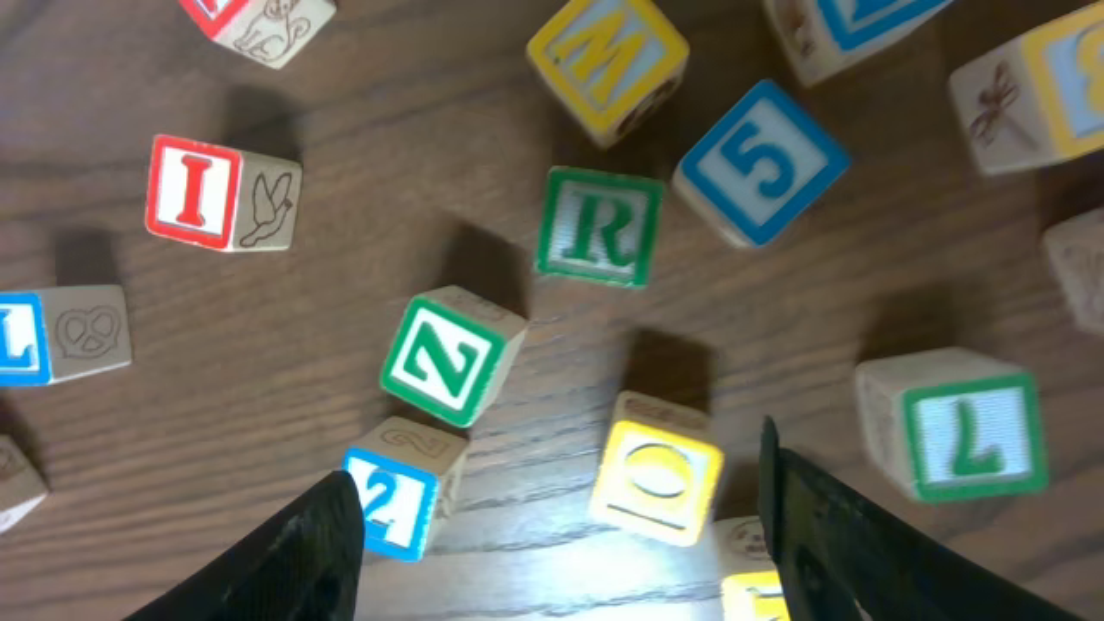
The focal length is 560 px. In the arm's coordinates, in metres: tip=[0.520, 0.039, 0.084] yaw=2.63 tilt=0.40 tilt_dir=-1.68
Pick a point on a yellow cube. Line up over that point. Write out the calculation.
Yellow cube: at (661, 464)
Going straight down, the gripper lands at: (592, 399)
Gap right in the picture: about 0.022 m
Gap up in the picture: about -0.010 m
Picture right, in the arm's axes = (cos(yaw), sin(yaw)) = (cos(2.63), sin(2.63)) = (-0.872, 0.490)
Picture up, in the arm's axes = (-sin(yaw), cos(yaw)) = (-0.490, -0.872)
Move = gap right * picture right + gap up * picture up = 0.022 * (-0.872, 0.490) + (-0.010) * (-0.490, -0.872) = (-0.014, 0.019) m
New position = tip + move = (0.520, 0.039) + (-0.014, 0.019) = (0.506, 0.058) m
Length of the move = sqrt((-0.014)^2 + 0.019^2) = 0.024 m
Already lined up (within 0.02 m)? 0.024 >= 0.02, so no
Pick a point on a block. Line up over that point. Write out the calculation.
Block: at (765, 163)
Going straight down, the gripper lands at: (592, 399)
Gap right in the picture: about 0.044 m
Gap up in the picture: about 0.068 m
Picture right, in the arm's axes = (cos(yaw), sin(yaw)) = (cos(2.63), sin(2.63)) = (-0.872, 0.490)
Picture up, in the arm's axes = (-sin(yaw), cos(yaw)) = (-0.490, -0.872)
Move = gap right * picture right + gap up * picture up = 0.044 * (-0.872, 0.490) + 0.068 * (-0.490, -0.872) = (-0.072, -0.038) m
New position = tip + move = (0.520, 0.039) + (-0.072, -0.038) = (0.448, 0.001) m
Length of the move = sqrt((-0.072)^2 + (-0.038)^2) = 0.081 m
Already lined up (within 0.02 m)? 0.081 >= 0.02, so no
